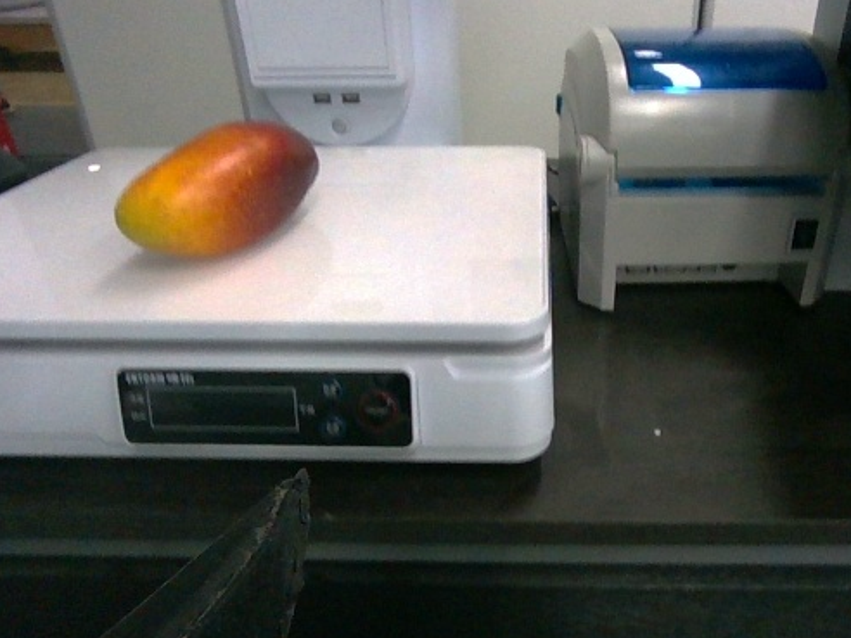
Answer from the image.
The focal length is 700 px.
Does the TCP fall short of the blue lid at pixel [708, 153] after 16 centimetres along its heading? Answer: yes
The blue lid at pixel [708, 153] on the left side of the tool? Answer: no
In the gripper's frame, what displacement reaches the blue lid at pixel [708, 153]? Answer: right 10.4 centimetres; down 4.8 centimetres; forward 36.6 centimetres
